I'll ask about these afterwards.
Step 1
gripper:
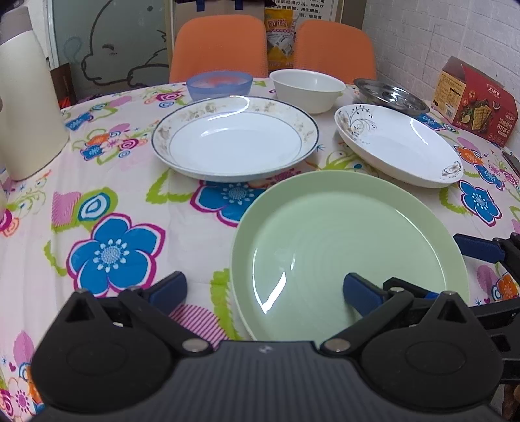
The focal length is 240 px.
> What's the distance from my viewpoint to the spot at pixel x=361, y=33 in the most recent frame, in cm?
Close to 73.6 cm.
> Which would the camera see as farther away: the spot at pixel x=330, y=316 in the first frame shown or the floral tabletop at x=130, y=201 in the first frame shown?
It would be the floral tabletop at x=130, y=201 in the first frame shown.
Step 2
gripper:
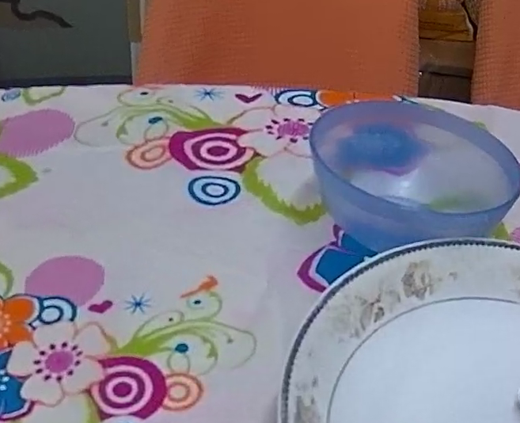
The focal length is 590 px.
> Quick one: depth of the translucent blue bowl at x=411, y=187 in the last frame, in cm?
Approximately 29.5 cm.
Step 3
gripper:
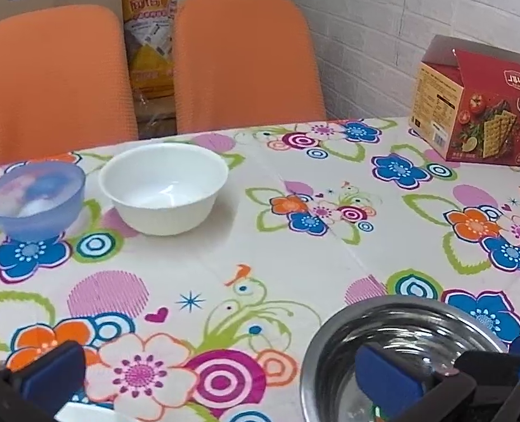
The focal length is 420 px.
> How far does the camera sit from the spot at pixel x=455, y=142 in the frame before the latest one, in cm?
Around 28.3 cm.
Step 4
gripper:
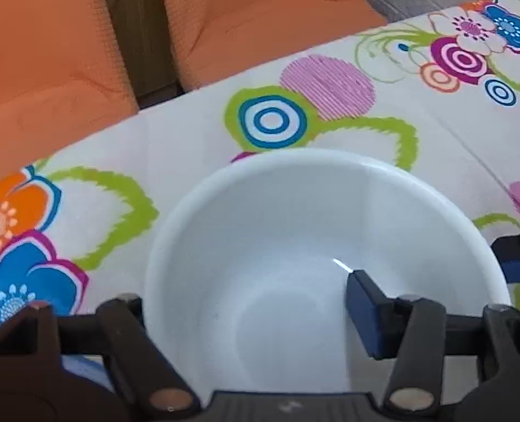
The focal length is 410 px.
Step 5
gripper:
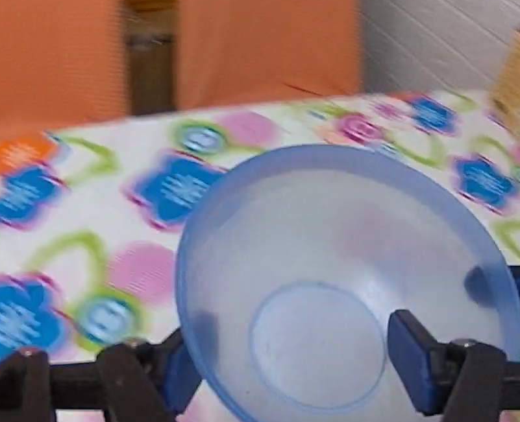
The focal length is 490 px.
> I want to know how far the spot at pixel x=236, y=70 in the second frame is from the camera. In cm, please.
It's 77.9 cm away.
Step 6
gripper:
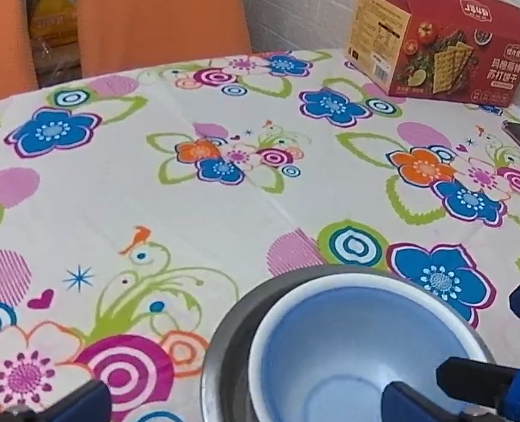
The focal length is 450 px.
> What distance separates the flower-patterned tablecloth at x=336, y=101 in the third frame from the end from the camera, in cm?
It's 22.7 cm away.
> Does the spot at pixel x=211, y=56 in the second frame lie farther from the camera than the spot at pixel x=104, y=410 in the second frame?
Yes
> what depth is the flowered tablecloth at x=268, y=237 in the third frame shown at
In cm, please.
Around 36.6 cm.
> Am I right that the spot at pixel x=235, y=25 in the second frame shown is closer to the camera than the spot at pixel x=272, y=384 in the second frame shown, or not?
No
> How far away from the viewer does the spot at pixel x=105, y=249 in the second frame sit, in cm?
It's about 25.8 cm away.
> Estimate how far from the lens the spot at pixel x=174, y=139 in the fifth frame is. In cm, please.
Roughly 40.8 cm.
